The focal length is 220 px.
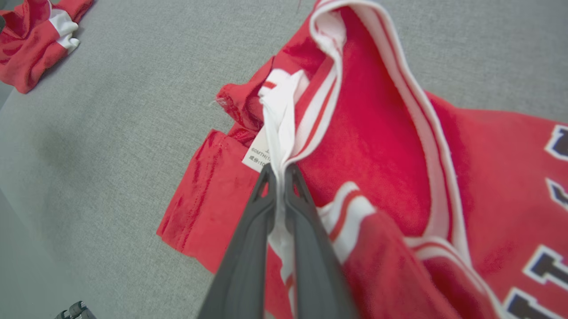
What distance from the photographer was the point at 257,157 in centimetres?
13.0

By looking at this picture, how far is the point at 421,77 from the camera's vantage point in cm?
15.6

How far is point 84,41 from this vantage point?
0.302 m

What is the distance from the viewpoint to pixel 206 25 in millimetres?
236

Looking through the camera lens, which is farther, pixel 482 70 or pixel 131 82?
pixel 131 82

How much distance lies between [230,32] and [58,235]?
10.72 inches

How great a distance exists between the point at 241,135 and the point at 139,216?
0.114 m

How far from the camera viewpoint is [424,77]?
0.156 metres

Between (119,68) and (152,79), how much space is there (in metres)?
0.066

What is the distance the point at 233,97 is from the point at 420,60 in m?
0.142

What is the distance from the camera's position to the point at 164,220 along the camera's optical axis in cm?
16.1

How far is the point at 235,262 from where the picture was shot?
6.2cm

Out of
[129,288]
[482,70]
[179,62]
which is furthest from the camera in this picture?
[179,62]

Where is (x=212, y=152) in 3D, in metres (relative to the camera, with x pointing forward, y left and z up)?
(0.156, 0.051, 0.004)

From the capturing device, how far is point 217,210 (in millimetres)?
154

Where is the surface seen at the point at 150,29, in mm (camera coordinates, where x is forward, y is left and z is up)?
(262, 165, 159)

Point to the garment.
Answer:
[377, 146]

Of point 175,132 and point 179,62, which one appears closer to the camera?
point 175,132
